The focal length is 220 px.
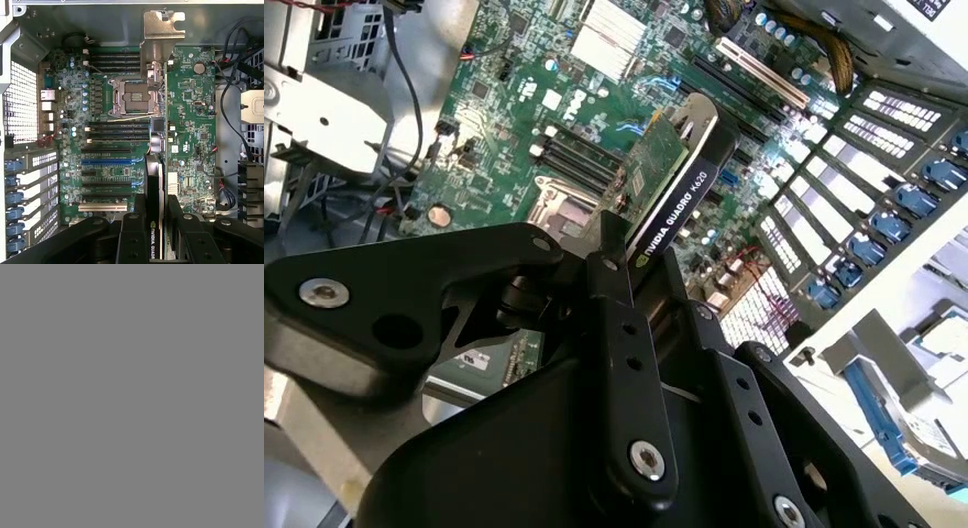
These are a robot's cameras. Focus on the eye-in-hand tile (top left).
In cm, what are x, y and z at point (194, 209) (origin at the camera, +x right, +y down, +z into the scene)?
(11.2, 13.9, 38.4)

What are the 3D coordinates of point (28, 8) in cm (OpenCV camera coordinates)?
(-11.8, -14.1, 25.3)

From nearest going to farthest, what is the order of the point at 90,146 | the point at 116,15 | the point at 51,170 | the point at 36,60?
the point at 116,15 < the point at 36,60 < the point at 51,170 < the point at 90,146

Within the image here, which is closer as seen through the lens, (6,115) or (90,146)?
(6,115)

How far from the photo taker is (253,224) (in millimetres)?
316

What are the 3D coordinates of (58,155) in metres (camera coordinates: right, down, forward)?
(-0.132, 0.043, 0.393)

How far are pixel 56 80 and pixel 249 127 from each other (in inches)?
14.17

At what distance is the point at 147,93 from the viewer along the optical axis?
1.271 feet

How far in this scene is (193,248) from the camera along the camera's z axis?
7.9 centimetres

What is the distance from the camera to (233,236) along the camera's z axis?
0.300ft

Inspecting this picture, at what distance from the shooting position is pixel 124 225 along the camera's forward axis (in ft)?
0.335

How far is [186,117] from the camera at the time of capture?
0.390 meters

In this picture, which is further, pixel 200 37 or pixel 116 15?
pixel 200 37

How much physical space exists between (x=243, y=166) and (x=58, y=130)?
0.316 m

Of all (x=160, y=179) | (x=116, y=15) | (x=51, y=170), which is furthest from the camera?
(x=51, y=170)

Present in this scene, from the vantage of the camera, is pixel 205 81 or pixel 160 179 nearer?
pixel 160 179

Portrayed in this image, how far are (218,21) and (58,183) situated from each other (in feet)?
1.205

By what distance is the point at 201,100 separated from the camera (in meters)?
0.387

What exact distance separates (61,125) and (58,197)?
130 mm

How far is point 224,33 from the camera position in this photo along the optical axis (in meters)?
0.335

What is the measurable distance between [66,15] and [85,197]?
28.5 centimetres

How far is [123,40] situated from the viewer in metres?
0.373

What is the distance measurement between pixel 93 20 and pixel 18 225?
288 mm
